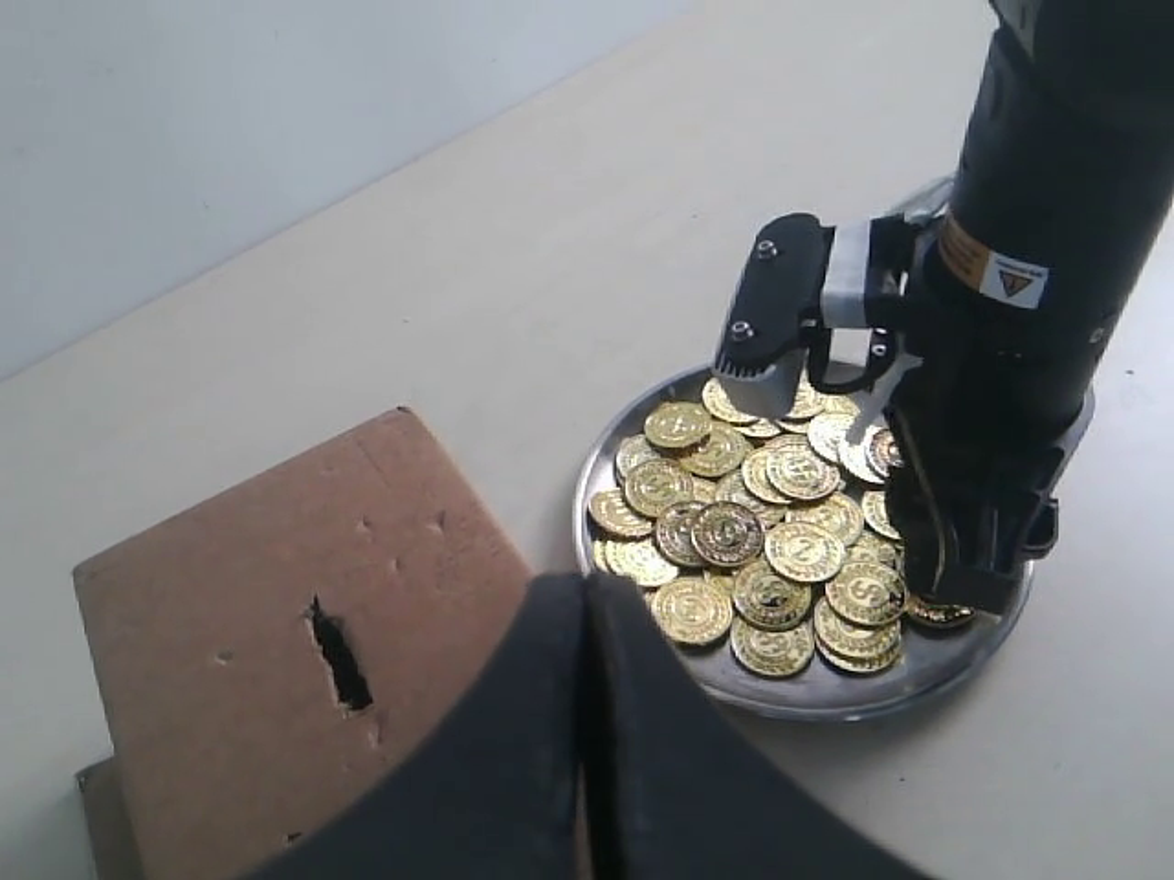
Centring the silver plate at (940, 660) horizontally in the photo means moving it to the left.
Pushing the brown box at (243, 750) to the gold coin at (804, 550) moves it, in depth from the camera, farther
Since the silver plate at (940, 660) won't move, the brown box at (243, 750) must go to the right in the image to meet it.
